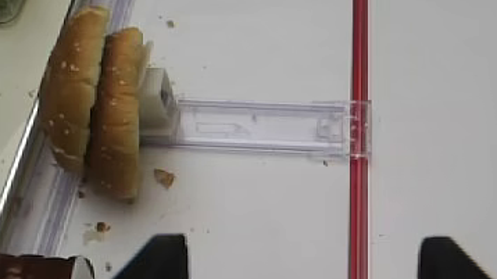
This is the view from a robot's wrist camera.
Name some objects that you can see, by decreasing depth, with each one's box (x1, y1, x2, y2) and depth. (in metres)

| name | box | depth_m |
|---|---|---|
| clear plastic rail | [140, 99, 369, 160] | 0.405 |
| bread bun | [86, 28, 149, 201] | 0.334 |
| bread bun | [39, 6, 110, 175] | 0.315 |

